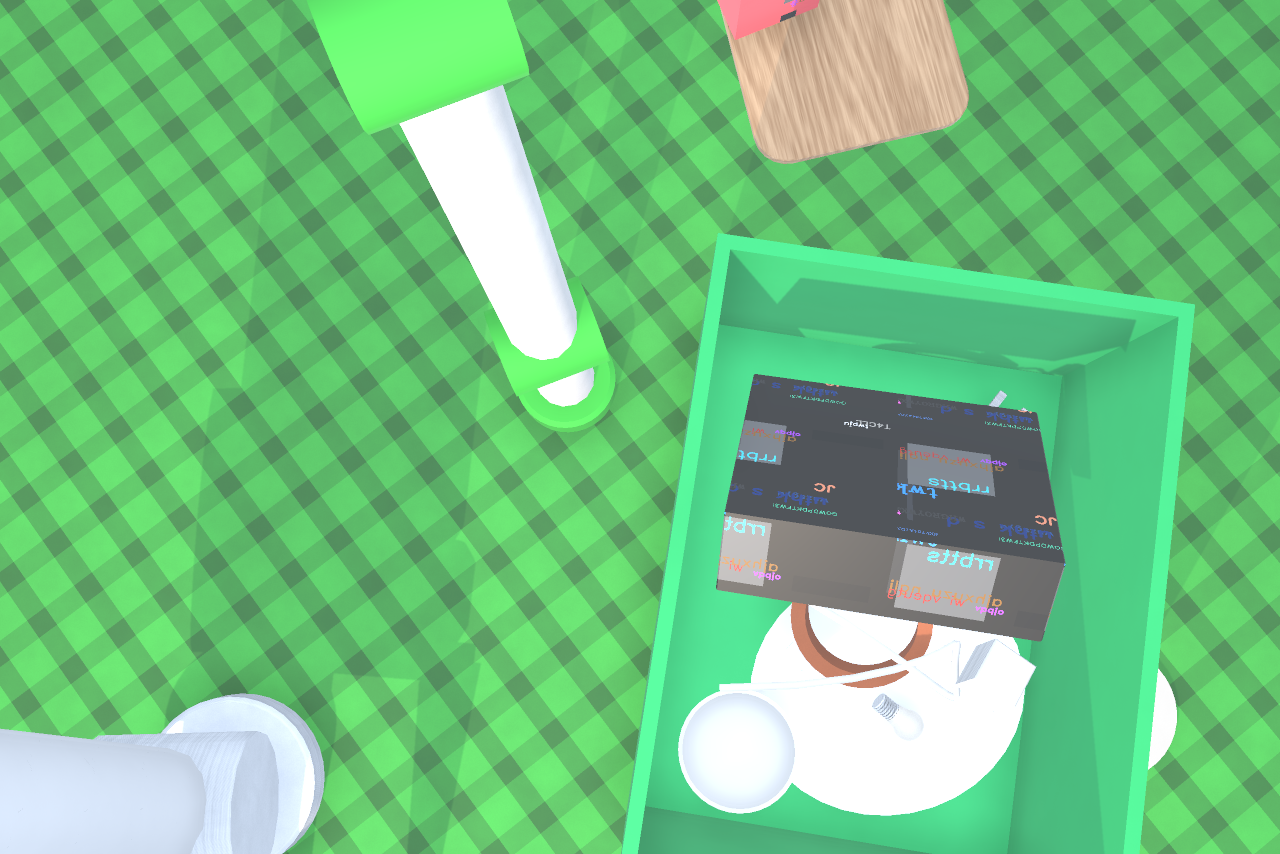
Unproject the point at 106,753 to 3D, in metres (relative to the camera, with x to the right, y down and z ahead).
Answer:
(-0.290, 0.177, 0.655)

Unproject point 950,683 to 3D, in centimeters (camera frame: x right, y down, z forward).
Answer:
(22.6, 18.6, 87.7)

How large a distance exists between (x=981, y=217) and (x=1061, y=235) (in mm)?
66

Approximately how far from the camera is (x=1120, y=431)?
0.818 meters

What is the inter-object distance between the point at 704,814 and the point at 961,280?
45.0cm

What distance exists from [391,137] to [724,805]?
1.943ft

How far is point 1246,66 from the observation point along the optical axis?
39.37 inches

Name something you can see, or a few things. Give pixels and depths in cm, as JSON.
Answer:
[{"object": "box", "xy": [893, 508], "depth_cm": 71.4}, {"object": "bowl", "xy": [738, 751], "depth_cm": 87.4}]

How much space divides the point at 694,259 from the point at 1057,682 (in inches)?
16.77

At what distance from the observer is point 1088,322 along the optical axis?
2.610 feet

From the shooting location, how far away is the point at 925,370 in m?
0.967

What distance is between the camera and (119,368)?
0.979 m

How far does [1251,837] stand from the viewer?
920 mm

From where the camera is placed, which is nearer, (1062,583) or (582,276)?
(1062,583)

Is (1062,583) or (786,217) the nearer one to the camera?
(1062,583)

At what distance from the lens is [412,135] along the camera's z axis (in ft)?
1.599

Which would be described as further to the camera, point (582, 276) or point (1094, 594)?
point (582, 276)

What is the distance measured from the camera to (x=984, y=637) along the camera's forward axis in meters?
0.859
